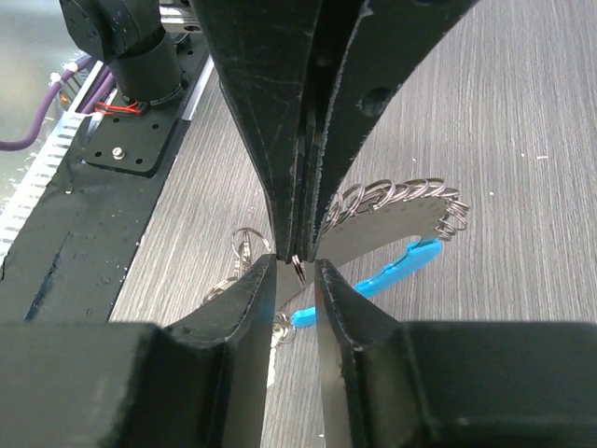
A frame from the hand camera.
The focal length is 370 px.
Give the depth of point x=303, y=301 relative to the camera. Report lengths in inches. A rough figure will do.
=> around 11 inches
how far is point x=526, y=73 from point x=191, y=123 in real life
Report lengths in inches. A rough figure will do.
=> around 14 inches
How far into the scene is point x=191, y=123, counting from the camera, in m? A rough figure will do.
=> around 0.35 meters
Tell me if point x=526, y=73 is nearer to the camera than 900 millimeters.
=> yes
